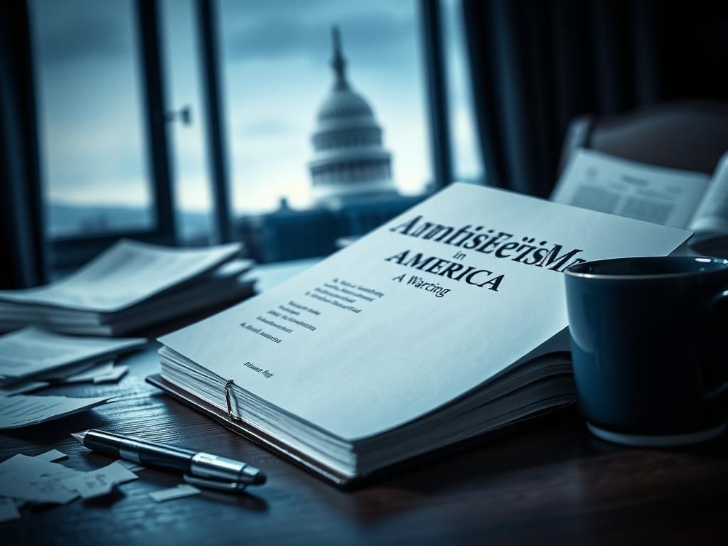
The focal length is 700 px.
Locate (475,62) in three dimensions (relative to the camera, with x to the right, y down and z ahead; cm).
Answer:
(50, -95, 315)

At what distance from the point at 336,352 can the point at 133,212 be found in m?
2.71

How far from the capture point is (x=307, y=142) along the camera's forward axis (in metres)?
3.36

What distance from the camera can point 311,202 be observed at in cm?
333

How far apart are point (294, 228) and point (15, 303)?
1.81 meters

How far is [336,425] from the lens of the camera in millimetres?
346

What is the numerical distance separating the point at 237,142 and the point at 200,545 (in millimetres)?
2945

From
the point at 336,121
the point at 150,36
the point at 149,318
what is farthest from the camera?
the point at 336,121

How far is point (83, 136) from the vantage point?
2.85 m

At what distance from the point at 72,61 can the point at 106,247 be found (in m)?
0.75

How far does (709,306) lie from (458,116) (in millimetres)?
3185

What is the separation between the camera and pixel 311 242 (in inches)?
104

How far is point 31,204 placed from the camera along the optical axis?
97.1 inches

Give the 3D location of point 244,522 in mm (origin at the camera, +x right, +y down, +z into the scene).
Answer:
(-54, 111, 311)

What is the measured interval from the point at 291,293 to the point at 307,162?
2.88 m

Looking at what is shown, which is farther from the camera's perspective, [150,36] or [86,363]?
[150,36]

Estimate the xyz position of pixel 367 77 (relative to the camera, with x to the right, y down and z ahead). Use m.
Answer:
(0.02, -0.96, 3.40)

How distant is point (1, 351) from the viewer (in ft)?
2.35

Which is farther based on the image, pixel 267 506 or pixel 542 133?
pixel 542 133

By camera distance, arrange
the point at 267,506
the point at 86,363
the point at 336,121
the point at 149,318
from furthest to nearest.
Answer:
1. the point at 336,121
2. the point at 149,318
3. the point at 86,363
4. the point at 267,506

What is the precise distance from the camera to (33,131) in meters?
2.41

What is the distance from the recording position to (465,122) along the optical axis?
11.2 ft
